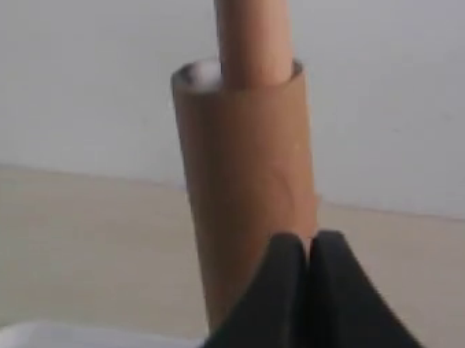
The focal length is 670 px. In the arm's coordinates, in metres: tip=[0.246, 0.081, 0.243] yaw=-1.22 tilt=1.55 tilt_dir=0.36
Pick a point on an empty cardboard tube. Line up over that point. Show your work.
Empty cardboard tube: at (247, 197)
Spot straight below the gripper: below the picture
Error right in the picture ≈ -0.024 m
Error up in the picture ≈ 0.106 m
Picture right, in the arm's axes = (cos(yaw), sin(yaw)) = (cos(-1.22), sin(-1.22)) = (0.344, -0.939)
Picture up, in the arm's axes = (-sin(yaw), cos(yaw)) = (0.939, 0.344)
Move = error right × picture right + error up × picture up = -0.024 × (0.344, -0.939) + 0.106 × (0.939, 0.344) = (0.091, 0.059) m
New position = tip + move = (0.246, 0.081) + (0.091, 0.059) = (0.337, 0.140) m
Length of the move = √(0.091² + 0.059²) = 0.108 m
Already lined up (within 0.02 m)? 0.108 ≥ 0.02, so no
